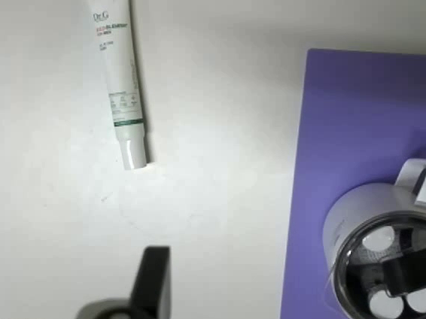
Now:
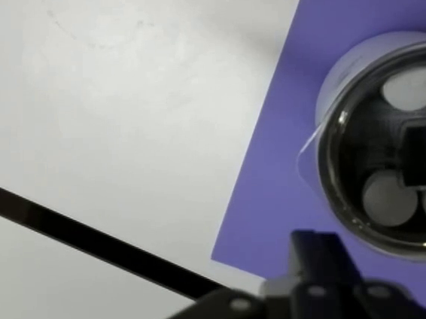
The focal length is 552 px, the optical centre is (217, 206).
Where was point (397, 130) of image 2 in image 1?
[378, 263]
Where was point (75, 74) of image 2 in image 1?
hidden
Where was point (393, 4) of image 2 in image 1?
[354, 168]
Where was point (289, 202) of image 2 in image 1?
[322, 308]
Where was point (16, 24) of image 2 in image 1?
[109, 234]
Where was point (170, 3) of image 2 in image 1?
[209, 199]
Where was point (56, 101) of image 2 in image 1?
hidden
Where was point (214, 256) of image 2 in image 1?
out of view
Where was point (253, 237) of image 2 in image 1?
out of view
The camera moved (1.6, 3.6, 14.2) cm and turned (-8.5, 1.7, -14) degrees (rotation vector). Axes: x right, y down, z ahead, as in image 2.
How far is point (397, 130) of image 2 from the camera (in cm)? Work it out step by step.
Same point in image 1: (378, 263)
Lens distortion: small
Corrected for the turn = (378, 263) rotated by (8.5, -1.7, 14) degrees = (351, 216)
Shift in y = 216 - 130 = 86 px
Pixels from centre = 216 - 206 = 10 px
Depth = (focal length * move down - pixels from centre * move ahead) / shift = (552 * 3.6 - 10 * 14.2) / 86 = (1987.2 - 142) / 86 = 1845.2 / 86 = 21.5 cm
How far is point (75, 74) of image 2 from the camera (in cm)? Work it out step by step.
Same point in image 1: hidden, so can't triangulate
Estimated depth ≈ 32.1 cm
